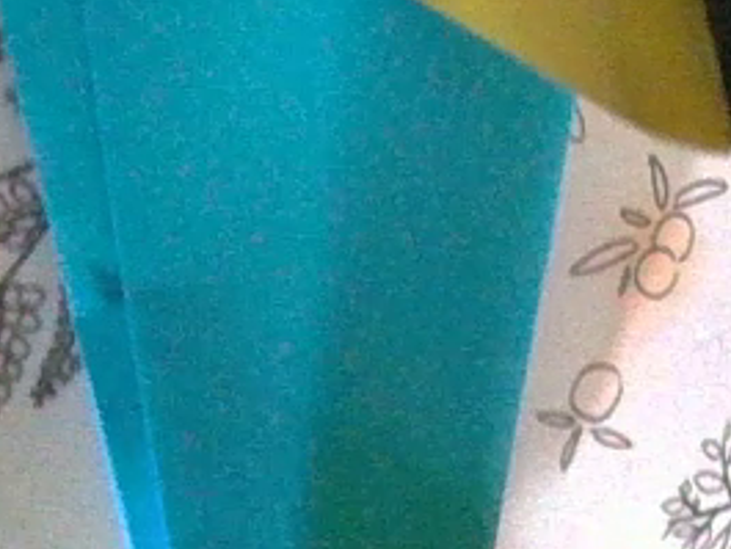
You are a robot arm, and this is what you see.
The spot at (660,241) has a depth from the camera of 101 mm.
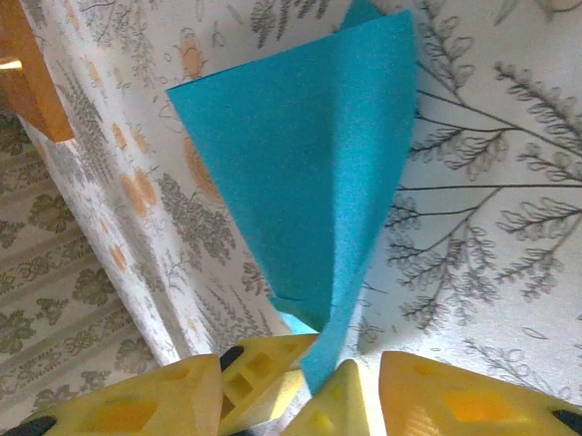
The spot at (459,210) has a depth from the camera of 102 mm.
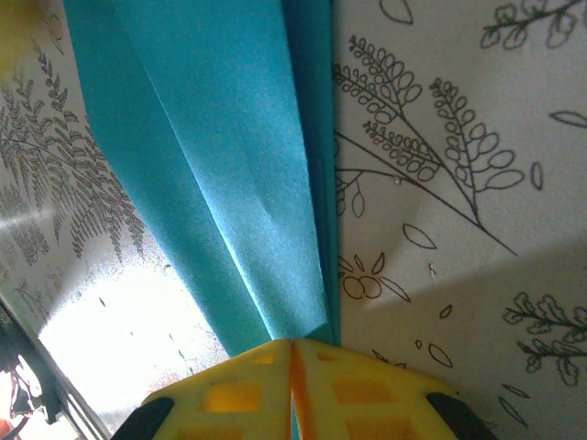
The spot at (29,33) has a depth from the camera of 131 mm.
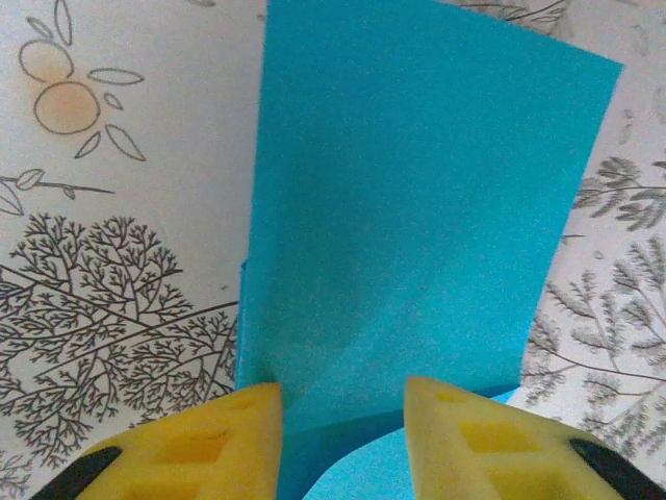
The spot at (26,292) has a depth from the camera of 90 mm.
